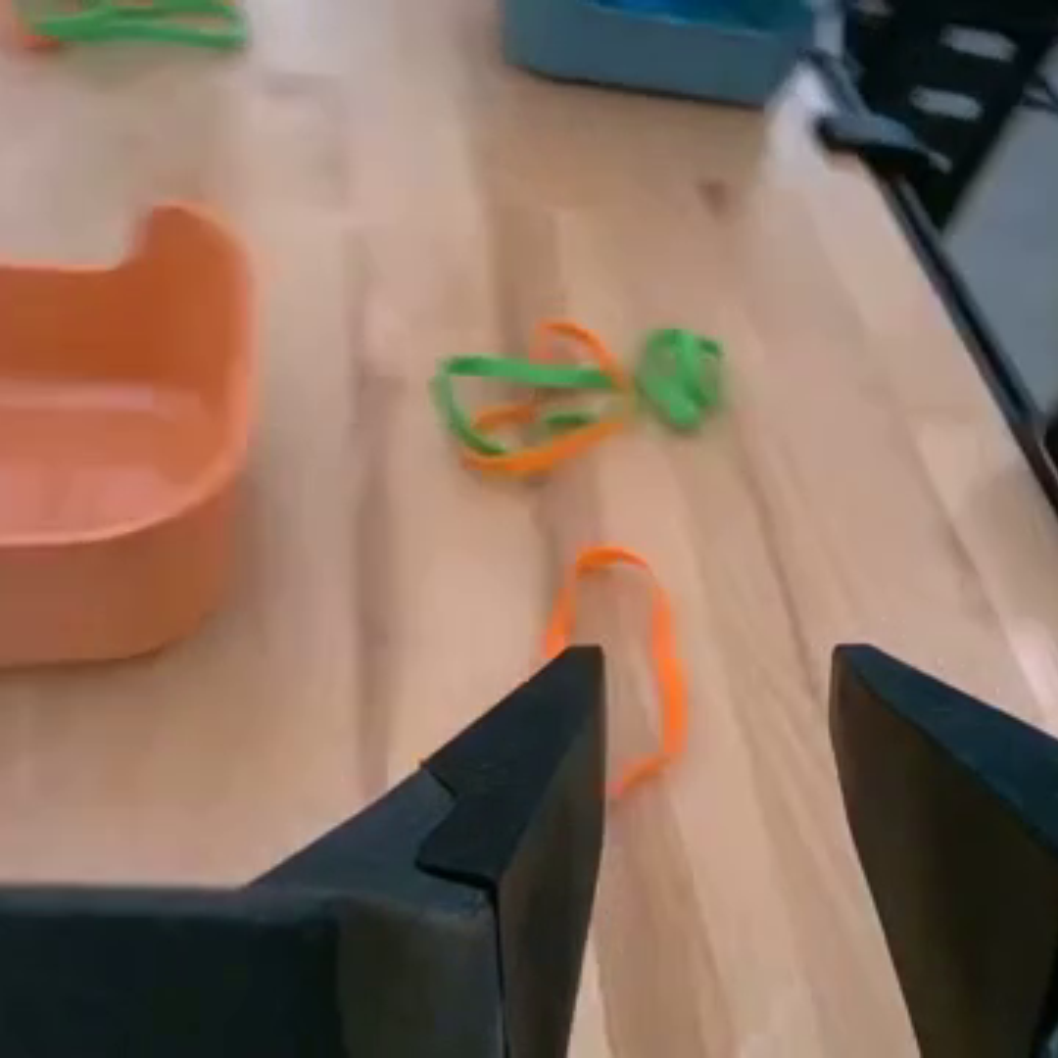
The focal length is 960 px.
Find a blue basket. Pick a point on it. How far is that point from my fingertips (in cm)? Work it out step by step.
Where the fingertips would meet: pixel (719, 704), depth ≈ 11.0 cm
Blue basket: pixel (703, 48), depth ≈ 41.2 cm
Ahead = object depth - fingertip depth = 41.2 - 11.0 = 30.2 cm
Right of the fingertips ≈ 2.2 cm
Down from the fingertips ≈ -23.2 cm
Distance = sqrt(ahead^2 + right^2 + down^2) = sqrt(30.2^2 + 2.2^2 + (-23.2)^2) = 38.1 cm
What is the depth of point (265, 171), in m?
0.334
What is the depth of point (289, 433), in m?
0.266
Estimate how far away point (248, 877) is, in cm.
19.4
